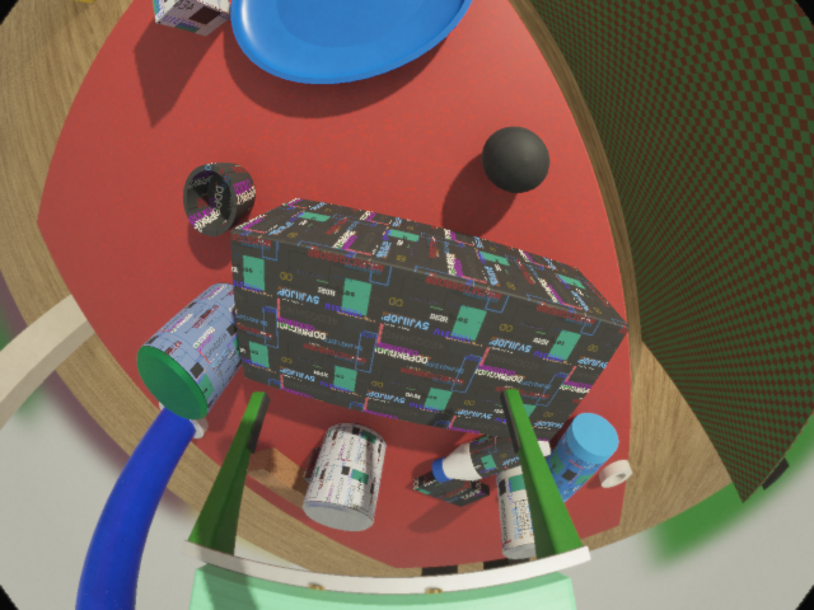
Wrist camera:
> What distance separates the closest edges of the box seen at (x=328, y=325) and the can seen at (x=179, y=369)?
30 mm.
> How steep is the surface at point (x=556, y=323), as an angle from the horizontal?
0°.
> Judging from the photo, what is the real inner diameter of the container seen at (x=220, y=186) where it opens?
47 mm.
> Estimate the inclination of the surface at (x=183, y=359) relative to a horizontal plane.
89°.
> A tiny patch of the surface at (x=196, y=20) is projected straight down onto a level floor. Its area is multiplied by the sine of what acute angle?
0°.
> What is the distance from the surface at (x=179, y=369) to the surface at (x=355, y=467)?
194 mm.
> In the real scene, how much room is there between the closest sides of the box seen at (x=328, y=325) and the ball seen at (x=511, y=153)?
40 mm.
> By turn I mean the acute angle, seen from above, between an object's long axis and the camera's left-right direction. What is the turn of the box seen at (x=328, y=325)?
12°.
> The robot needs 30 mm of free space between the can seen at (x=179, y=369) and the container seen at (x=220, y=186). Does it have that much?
Yes.
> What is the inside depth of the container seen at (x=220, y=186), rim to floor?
25 mm.
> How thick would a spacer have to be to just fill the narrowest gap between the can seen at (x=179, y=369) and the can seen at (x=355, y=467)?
129 mm.
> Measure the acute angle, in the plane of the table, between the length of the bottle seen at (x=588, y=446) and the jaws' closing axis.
83°.
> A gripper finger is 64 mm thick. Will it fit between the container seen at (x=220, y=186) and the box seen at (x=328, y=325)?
No.
